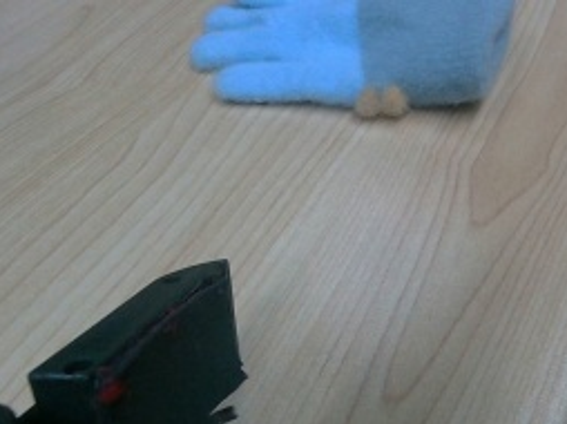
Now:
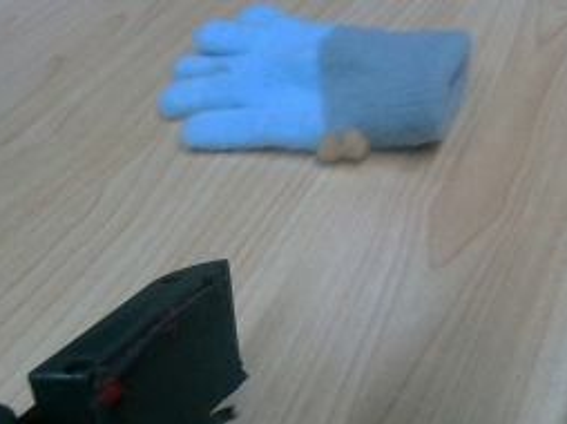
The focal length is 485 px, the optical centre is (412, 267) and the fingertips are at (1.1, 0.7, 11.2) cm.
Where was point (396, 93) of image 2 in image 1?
[438, 49]
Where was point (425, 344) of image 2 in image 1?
[465, 301]
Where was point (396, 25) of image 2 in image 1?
out of view
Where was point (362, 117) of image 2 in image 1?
[403, 73]
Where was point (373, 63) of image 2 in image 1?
[415, 18]
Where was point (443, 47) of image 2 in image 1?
[488, 4]
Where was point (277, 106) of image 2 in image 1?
[315, 60]
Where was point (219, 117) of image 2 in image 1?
[255, 69]
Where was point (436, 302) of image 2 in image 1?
[477, 260]
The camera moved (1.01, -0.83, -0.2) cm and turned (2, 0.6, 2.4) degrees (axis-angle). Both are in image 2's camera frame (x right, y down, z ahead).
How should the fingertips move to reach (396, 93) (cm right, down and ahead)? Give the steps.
In image 1: (438, 49)
Lens distortion: small
With the camera's turn undone = (438, 49) rotated by (-2, -0.6, -2.4) degrees = (424, 68)
Disparity in x = 424 - 396 = 28 px
Pixels from centre = 424 - 412 = 12 px
Depth = (focal length × move right - pixels from centre × move ahead) / disparity = (485 × 1.01 - 12 × (-0.2)) / 28 = (489.85 - (-2.4)) / 28 = 492.25 / 28 = 17.6 cm
Right of the camera = (x - centre x) × depth / focal length = (396 - 412) × 17.6 / 485 = -0.6 cm
Down from the camera = (y - centre y) × depth / focal length = (93 - 267) × 17.6 / 485 = -6.3 cm
Offset = (right, down, depth) - fingertips = (-0.6, -6.3, 17.6) - (1.1, 0.7, 11.2) = (-1.7, -7.0, 6.4) cm
If I closed now, would that point be between the fingertips? no
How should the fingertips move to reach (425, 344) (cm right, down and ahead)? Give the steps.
In image 1: (465, 301)
Lens distortion: small
With the camera's turn undone = (465, 301) rotated by (-2, -0.6, -2.4) degrees = (462, 316)
Disparity in x = 462 - 425 = 37 px
Pixels from centre = 462 - 412 = 50 px
Depth = (focal length × move right - pixels from centre × move ahead) / disparity = (485 × 1.01 - 50 × (-0.2)) / 37 = (489.85 - (-10)) / 37 = 499.85 / 37 = 13.5 cm
Right of the camera = (x - centre x) × depth / focal length = (425 - 412) × 13.5 / 485 = 0.4 cm
Down from the camera = (y - centre y) × depth / focal length = (344 - 267) × 13.5 / 485 = 2.1 cm
Offset = (right, down, depth) - fingertips = (0.4, 2.1, 13.5) - (1.1, 0.7, 11.2) = (-0.7, 1.4, 2.3) cm
If I closed now, would that point be between the fingertips? no
